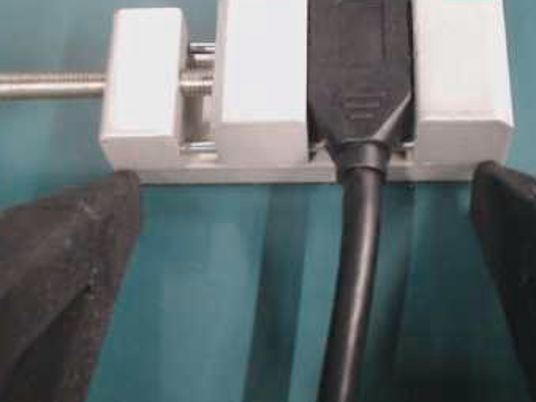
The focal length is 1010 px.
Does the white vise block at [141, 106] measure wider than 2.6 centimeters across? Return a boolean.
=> False
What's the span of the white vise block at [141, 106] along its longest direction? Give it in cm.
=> It measures roughly 2.7 centimeters.
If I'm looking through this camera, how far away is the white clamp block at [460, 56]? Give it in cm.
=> Around 15.7 centimeters.
